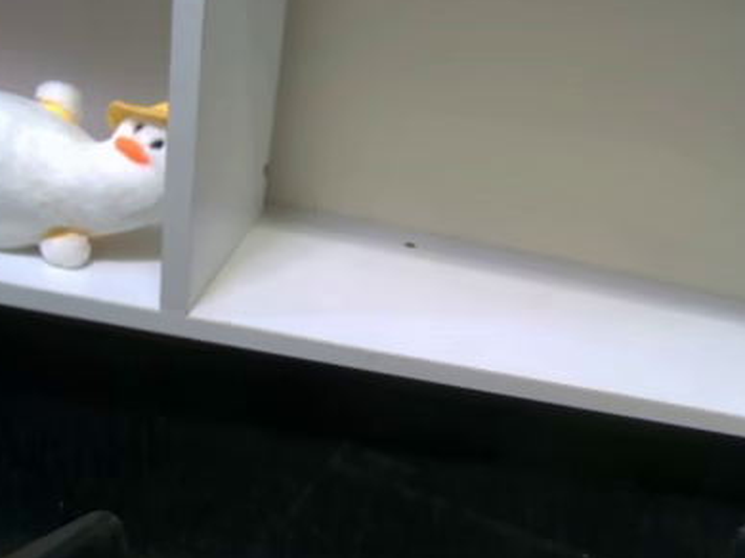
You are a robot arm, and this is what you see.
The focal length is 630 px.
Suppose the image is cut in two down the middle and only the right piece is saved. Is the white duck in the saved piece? no
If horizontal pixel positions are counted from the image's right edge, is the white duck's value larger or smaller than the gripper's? larger
